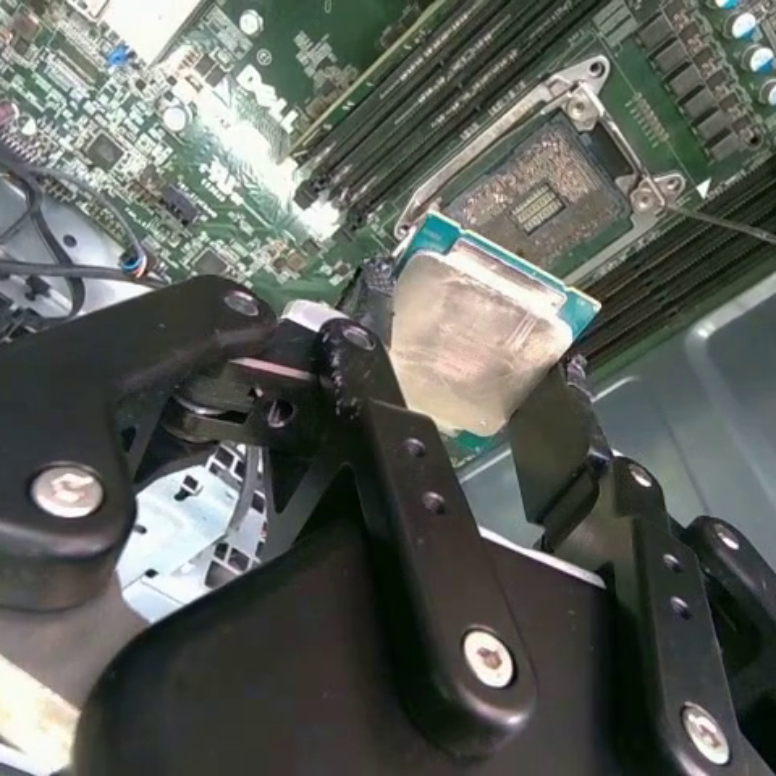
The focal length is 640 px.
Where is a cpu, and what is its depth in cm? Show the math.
Pixel: (482, 322)
Edge pixels: (394, 294), (540, 377)
Apparent size = sqrt((540 - 394)^2 + (377 - 294)^2) = 168 px
Actual size ≈ 4.0 cm
Distance = focal length * actual size / apparent size = 640 * 4.0 / 168 = 15.2 cm
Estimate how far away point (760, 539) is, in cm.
20.5
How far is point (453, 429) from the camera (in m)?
0.16
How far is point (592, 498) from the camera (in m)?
0.12
